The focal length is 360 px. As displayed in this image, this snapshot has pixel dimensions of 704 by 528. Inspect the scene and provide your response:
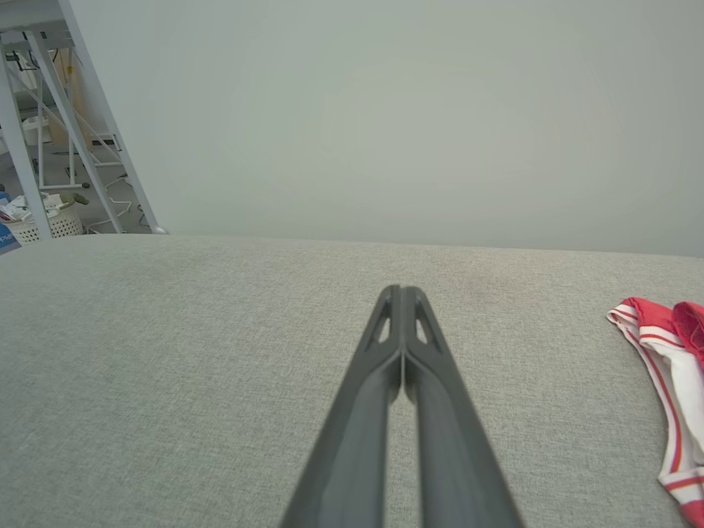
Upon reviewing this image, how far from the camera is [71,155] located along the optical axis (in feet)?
7.563

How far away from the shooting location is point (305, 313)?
34.8 centimetres

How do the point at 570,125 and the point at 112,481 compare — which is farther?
the point at 570,125

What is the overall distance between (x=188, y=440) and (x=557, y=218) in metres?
0.594

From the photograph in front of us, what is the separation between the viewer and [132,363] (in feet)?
1.040

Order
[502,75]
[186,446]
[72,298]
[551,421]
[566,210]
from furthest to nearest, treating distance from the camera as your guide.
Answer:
[566,210] > [502,75] > [72,298] > [186,446] > [551,421]

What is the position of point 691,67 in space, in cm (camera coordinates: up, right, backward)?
(26.0, 44.6, -41.6)

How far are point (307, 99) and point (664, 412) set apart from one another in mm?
619

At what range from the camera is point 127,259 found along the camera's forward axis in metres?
0.496

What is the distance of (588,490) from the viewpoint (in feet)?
0.616

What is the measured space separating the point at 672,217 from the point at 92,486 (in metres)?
0.756

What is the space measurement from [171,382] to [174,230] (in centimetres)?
69.0

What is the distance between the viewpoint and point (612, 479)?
189 millimetres

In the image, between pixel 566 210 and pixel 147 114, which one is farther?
pixel 147 114

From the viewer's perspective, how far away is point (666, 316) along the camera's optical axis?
264 mm

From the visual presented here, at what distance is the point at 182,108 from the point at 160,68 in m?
0.074

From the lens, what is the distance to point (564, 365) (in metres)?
0.261

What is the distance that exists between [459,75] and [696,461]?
51.9 cm

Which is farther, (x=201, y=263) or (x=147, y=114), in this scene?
(x=147, y=114)

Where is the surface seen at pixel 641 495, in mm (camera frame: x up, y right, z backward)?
(-129, 160, -181)

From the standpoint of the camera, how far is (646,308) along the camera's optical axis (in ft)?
0.905

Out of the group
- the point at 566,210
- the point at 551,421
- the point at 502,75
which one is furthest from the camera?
the point at 566,210

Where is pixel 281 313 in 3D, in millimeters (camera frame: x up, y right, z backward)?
(-47, -66, -352)
